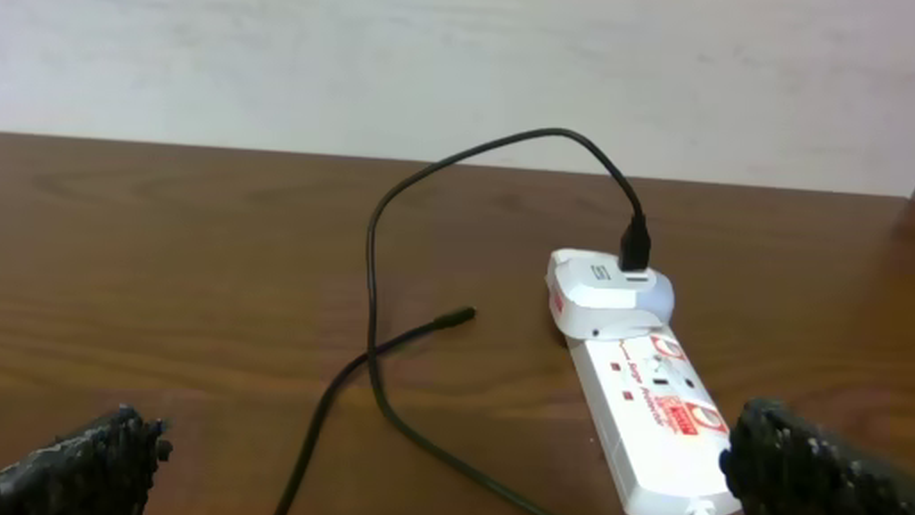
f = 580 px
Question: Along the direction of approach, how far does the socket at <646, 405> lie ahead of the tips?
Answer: 17.0 cm

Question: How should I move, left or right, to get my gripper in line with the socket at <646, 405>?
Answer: right

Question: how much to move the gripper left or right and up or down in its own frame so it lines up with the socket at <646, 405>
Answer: right: 11.3 cm, down: 12.8 cm

